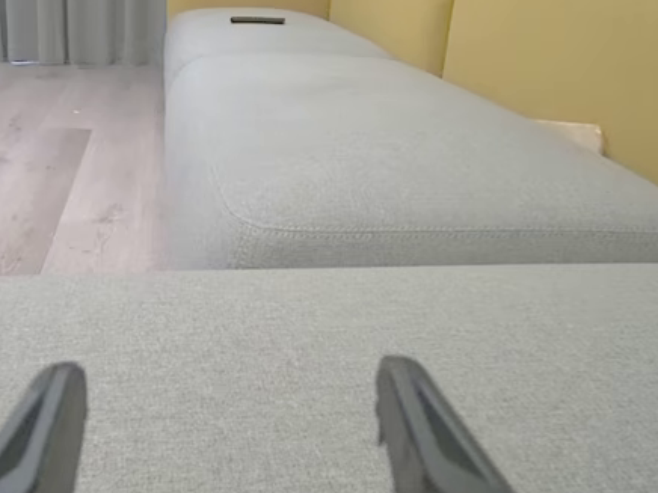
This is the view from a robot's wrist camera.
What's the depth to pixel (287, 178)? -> About 79.9 cm.
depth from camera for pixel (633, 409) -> 36.8 cm or so.
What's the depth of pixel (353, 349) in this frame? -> About 39.8 cm from the camera.
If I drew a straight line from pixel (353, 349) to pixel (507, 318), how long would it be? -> Straight line: 10.8 cm.
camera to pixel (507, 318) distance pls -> About 45.3 cm from the camera.
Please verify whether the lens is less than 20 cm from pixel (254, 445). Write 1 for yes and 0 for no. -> 0
